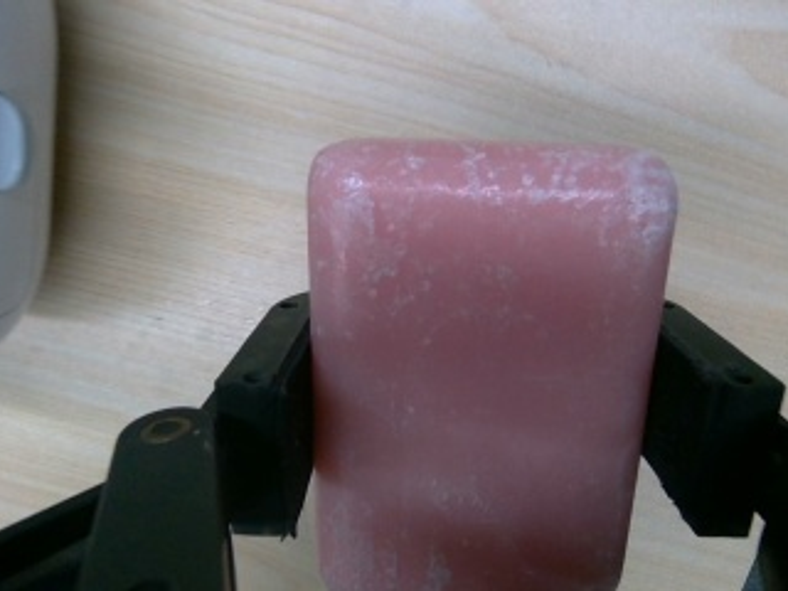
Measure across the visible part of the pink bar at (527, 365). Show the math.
Physical size ≈ 4.8 cm
Edge pixels: (316, 365), (648, 365)
Size in pixels = 648 - 316 = 332 px
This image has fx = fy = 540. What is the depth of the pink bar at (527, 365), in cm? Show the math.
Distance from the camera = focal length · physical size / size in pixels = 540 · 4.8 / 332 = 7.8 cm
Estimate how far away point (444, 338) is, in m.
0.075
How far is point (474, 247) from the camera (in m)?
0.072
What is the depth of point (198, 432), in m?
0.067
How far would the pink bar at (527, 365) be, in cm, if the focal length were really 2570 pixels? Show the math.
Distance from the camera = focal length · physical size / size in pixels = 2570 · 4.8 / 332 = 37.2 cm
